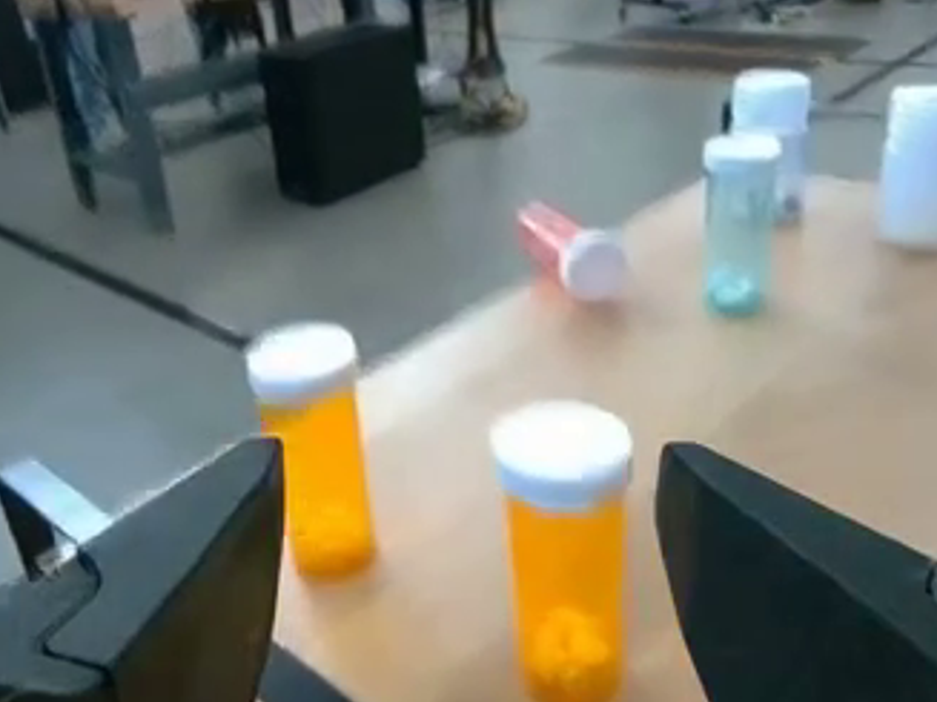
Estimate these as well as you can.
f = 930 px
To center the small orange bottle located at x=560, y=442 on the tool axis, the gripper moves 19 mm to the right and 26 mm down.
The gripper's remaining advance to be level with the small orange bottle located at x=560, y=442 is 62 mm.
